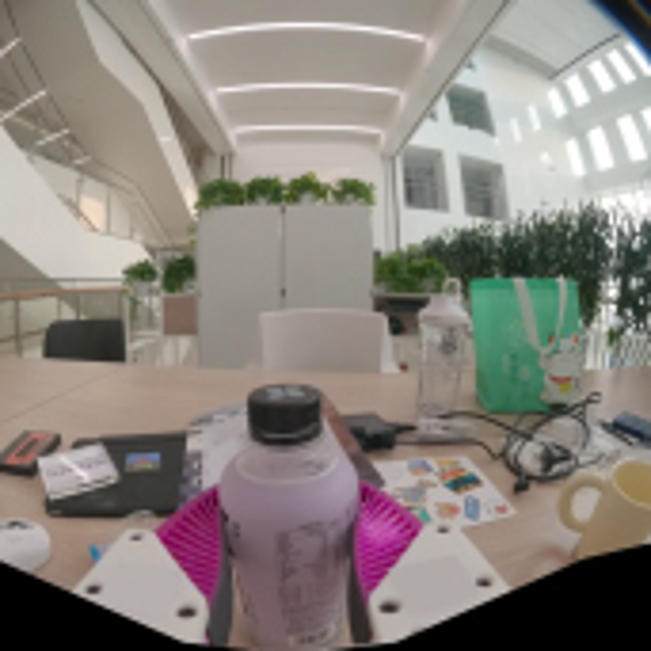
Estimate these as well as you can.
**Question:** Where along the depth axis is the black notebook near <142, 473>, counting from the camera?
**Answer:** Maybe 32 cm.

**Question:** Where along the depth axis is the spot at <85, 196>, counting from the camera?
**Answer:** Maybe 365 cm.

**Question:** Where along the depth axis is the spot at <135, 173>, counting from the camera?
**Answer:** Maybe 468 cm.

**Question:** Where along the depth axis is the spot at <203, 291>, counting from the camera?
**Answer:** Maybe 279 cm.

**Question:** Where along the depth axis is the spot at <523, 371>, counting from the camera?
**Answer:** Maybe 55 cm.

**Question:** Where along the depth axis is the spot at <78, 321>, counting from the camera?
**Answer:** Maybe 117 cm.

